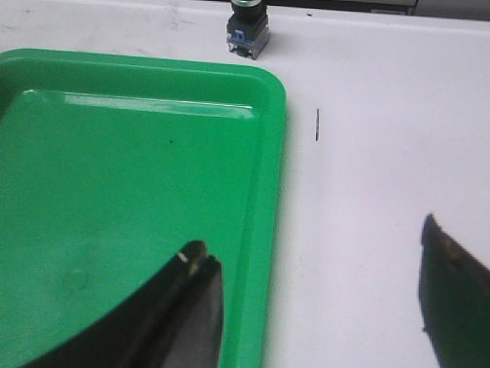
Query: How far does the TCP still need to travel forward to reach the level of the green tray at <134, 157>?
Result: about 262 millimeters
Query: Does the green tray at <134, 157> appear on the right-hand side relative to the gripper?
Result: no
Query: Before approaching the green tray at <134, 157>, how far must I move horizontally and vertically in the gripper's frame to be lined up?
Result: 146 millimeters to the left / 78 millimeters down
